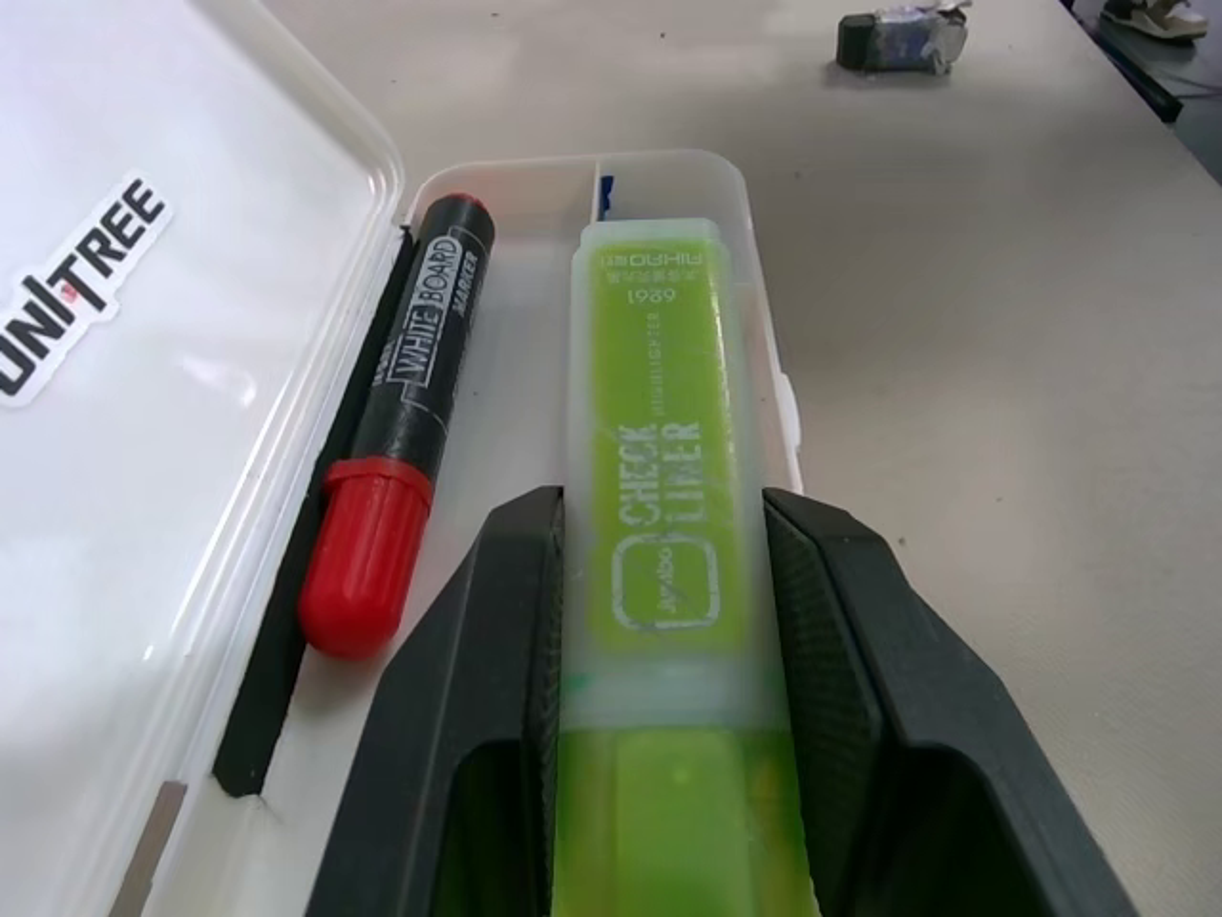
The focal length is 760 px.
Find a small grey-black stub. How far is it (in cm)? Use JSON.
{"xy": [900, 33], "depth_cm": 24.7}
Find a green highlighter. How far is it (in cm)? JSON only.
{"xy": [659, 518], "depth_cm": 8.8}
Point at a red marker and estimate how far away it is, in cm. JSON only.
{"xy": [390, 518], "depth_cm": 12.5}
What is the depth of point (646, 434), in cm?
9.3
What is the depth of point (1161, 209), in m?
0.20
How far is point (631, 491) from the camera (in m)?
0.09
